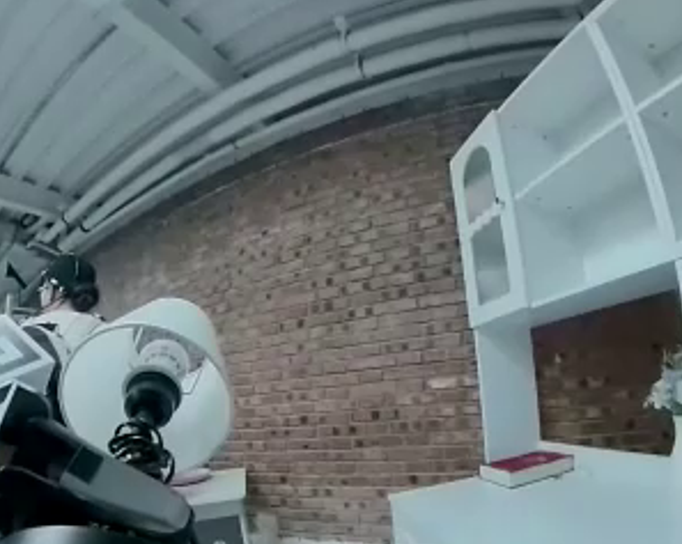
Need depth of the lamp at (x=155, y=389) from the camera.
Options: 14 cm | 29 cm | 132 cm | 62 cm
29 cm
Checking: how far is the spot at (x=529, y=253) from my camera right now?
Options: 155 cm | 50 cm | 88 cm
88 cm
Need depth of the spot at (x=283, y=125) from the camera.
Options: 133 cm | 199 cm
199 cm
how much farther is the spot at (x=338, y=175) compared to the spot at (x=380, y=313)
Options: 32 cm | 15 cm
32 cm
Are the camera and the spot at (x=368, y=115) separated by more than 300 cm?
Options: Yes | No
No
Hey, which is nearer the camera, the spot at (x=295, y=122) or the spot at (x=591, y=214)?
Options: the spot at (x=295, y=122) | the spot at (x=591, y=214)
the spot at (x=591, y=214)
